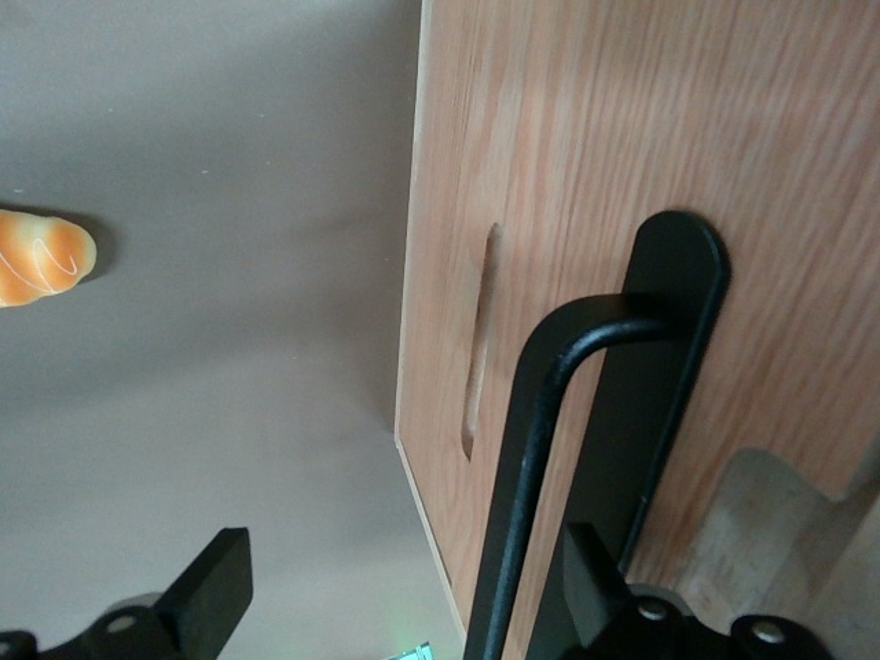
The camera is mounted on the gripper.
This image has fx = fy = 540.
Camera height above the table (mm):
355
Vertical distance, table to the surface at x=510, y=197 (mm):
159
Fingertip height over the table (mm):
238
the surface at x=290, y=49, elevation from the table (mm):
0
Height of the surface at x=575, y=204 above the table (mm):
209
